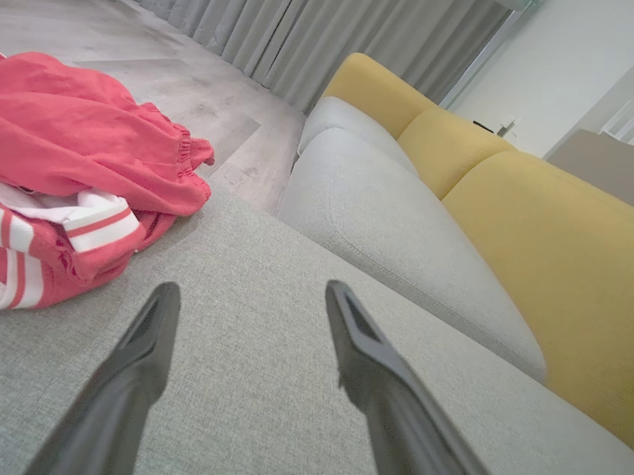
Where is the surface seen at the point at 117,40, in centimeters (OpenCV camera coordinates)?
(-108.8, -109.3, 193.4)

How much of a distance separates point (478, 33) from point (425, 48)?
413 mm

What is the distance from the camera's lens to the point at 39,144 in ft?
0.583

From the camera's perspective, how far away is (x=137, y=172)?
232 mm

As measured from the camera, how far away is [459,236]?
1158mm

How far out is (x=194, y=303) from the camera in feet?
0.767

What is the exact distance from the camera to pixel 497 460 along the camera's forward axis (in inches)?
12.06

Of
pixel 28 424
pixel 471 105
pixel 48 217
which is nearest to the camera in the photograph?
pixel 28 424

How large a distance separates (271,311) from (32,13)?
2.056 meters

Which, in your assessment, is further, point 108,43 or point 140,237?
point 108,43

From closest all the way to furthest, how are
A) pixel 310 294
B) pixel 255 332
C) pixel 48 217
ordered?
pixel 48 217
pixel 255 332
pixel 310 294

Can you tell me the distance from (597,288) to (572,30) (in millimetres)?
2050

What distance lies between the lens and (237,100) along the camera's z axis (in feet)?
8.088

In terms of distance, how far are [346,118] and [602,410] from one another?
155.3cm

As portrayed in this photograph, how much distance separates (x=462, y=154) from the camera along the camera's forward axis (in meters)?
1.776

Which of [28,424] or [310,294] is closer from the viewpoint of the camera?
[28,424]

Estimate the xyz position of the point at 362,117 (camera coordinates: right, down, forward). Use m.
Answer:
(0.262, -0.720, 2.369)

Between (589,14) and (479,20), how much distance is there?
1.206 metres

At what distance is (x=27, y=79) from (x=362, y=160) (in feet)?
3.278

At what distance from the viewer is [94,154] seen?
0.214 metres

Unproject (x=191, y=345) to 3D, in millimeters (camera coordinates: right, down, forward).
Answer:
(-73, 64, 207)

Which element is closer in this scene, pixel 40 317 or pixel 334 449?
pixel 40 317

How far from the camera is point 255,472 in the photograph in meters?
0.175
